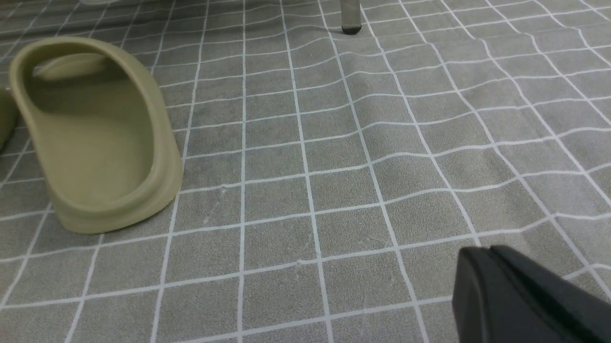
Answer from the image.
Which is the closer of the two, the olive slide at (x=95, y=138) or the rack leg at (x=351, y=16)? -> the olive slide
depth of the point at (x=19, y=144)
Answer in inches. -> 13.9 inches
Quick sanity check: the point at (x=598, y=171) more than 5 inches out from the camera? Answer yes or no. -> yes
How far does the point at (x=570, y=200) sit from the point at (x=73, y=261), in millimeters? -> 297 millimeters
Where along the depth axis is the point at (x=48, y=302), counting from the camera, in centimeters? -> 23.8 centimeters
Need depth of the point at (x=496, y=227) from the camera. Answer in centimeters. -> 24.8 centimeters
